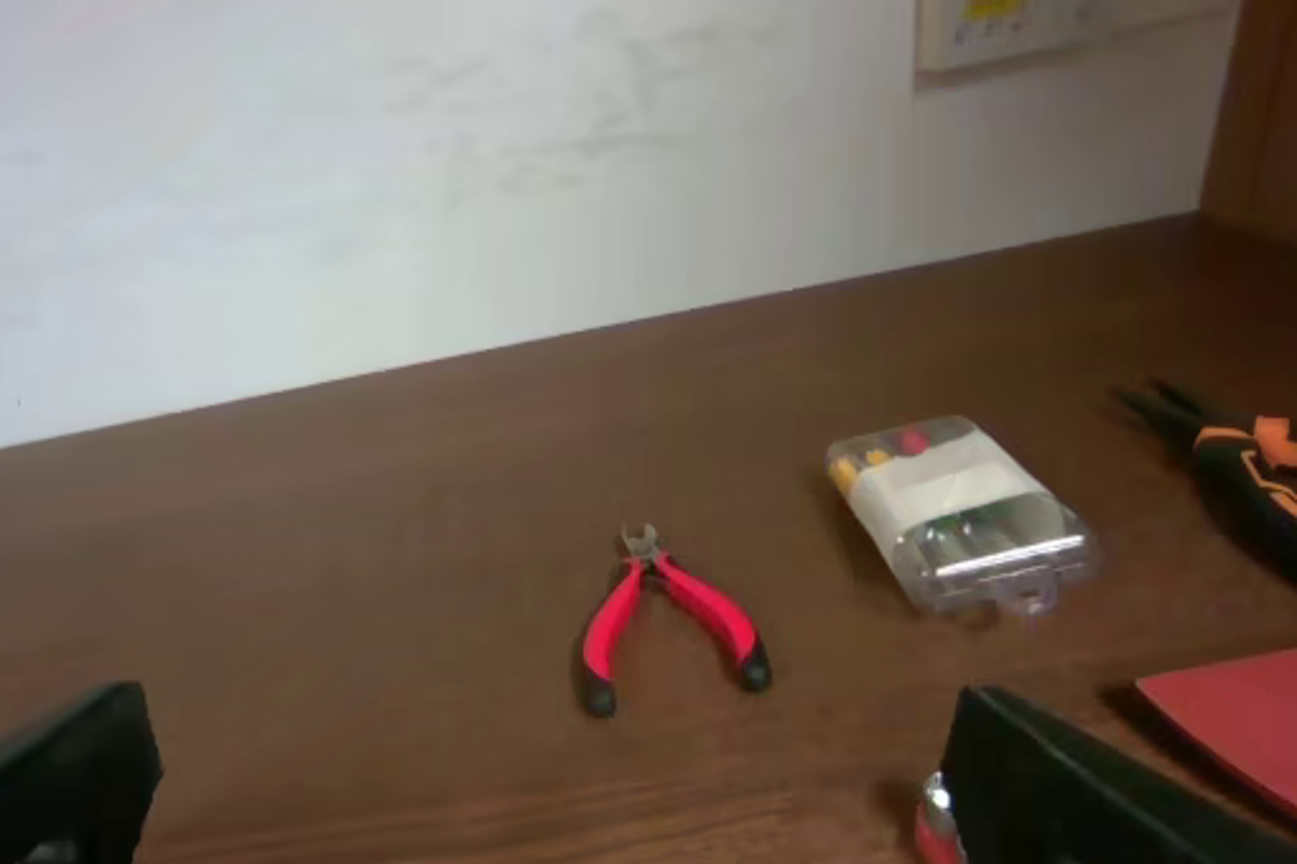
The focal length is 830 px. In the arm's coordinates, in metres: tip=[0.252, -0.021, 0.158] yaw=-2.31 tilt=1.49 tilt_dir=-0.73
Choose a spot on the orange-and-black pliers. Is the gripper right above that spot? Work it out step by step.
Orange-and-black pliers: at (1242, 447)
Spot straight below the gripper: below the picture
Error right in the picture ~ 0.281 m
Error up in the picture ~ 0.240 m
Picture right, in the arm's axes = (cos(yaw), sin(yaw)) = (cos(-2.31), sin(-2.31)) = (-0.674, -0.739)
Picture up, in the arm's axes = (-sin(yaw), cos(yaw)) = (0.739, -0.674)
Move = error right * picture right + error up * picture up = 0.281 * (-0.674, -0.739) + 0.240 * (0.739, -0.674) = (-0.012, -0.369) m
Goal = tip + move = (0.252, -0.021) + (-0.012, -0.369) = (0.240, -0.390) m
Distance to move = sqrt((-0.012)**2 + (-0.369)**2) = 0.369 m
Lined up (within 0.02 m)? 0.369 >= 0.02, so no
